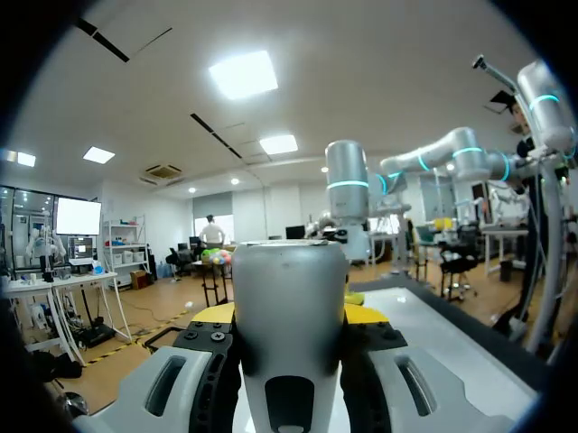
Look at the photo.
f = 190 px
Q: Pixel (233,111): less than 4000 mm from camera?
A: yes
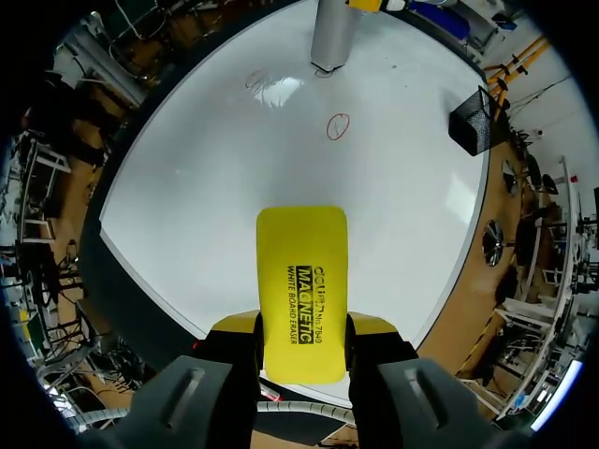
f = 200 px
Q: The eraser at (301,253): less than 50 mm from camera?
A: no
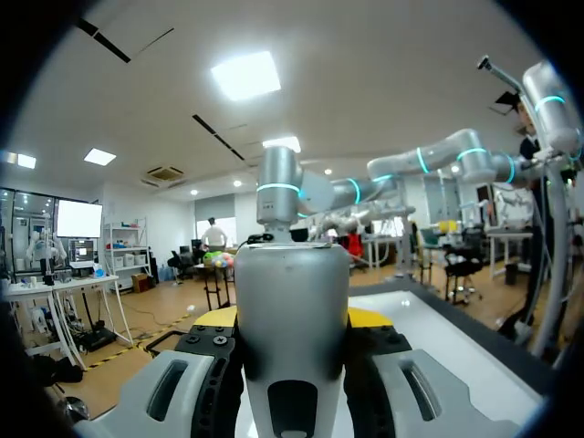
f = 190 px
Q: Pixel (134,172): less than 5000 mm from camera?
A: yes
